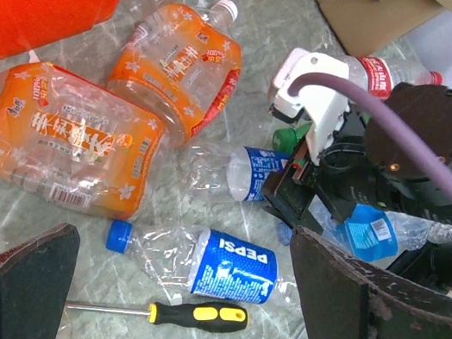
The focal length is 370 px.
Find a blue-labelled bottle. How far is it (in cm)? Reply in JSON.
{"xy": [200, 261], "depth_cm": 36.4}
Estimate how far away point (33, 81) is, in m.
0.31
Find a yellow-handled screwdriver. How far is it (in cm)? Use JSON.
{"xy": [216, 316], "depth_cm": 36.3}
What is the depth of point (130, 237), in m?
0.35
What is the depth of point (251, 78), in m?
0.49
